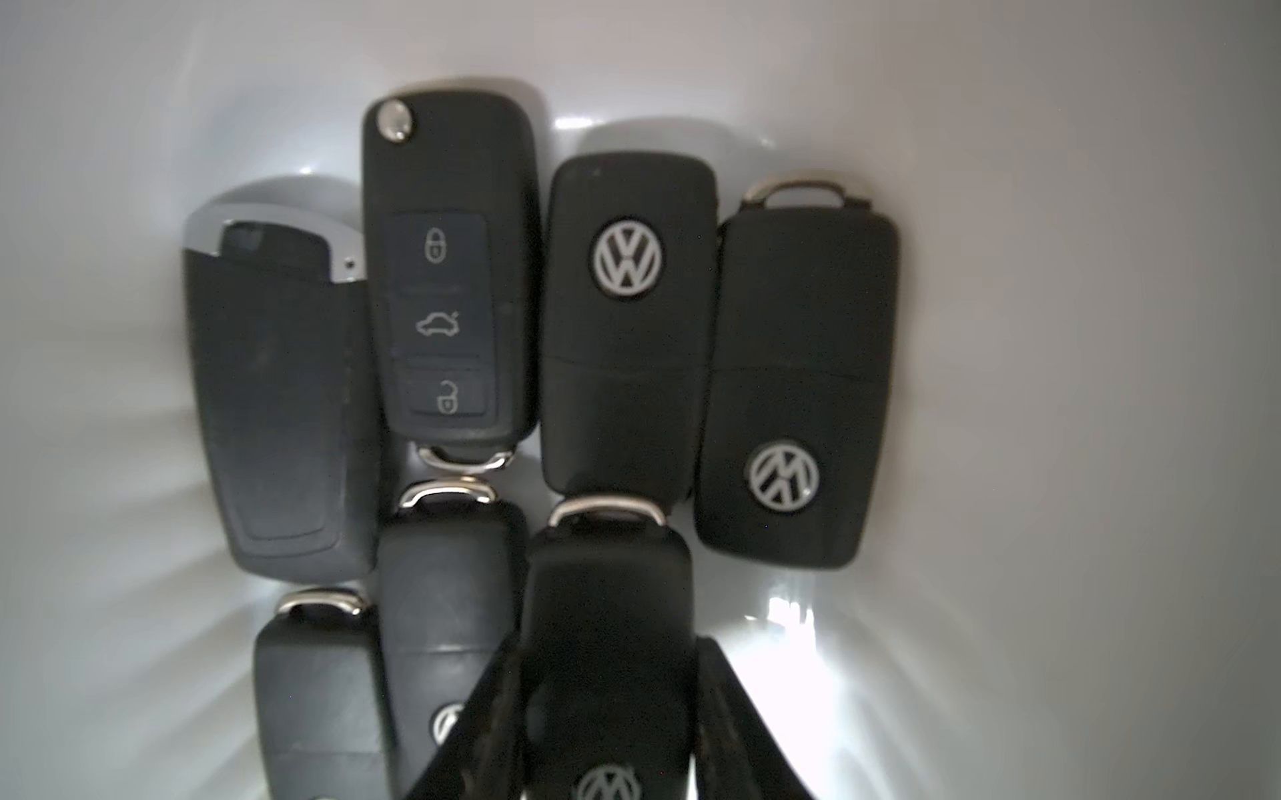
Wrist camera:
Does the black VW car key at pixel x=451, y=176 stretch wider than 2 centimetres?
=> Yes
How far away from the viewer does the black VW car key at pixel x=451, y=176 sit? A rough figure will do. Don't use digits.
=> Eight centimetres
